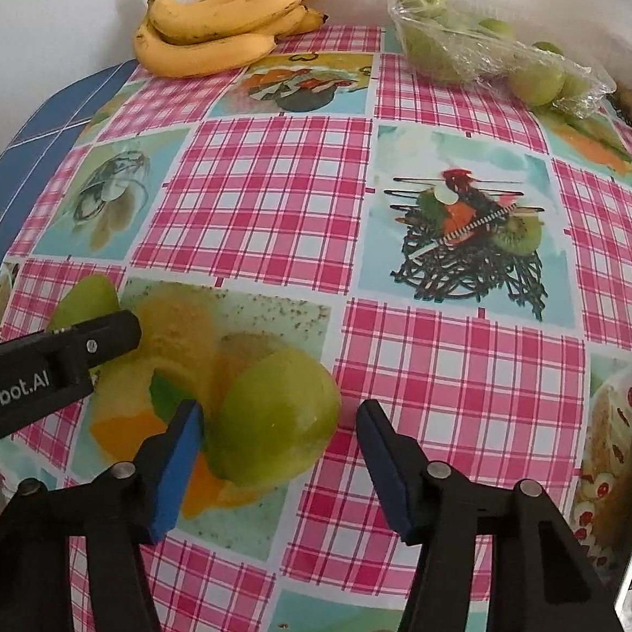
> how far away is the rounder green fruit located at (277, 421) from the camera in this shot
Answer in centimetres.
10.0
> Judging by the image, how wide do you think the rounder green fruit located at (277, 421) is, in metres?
0.038
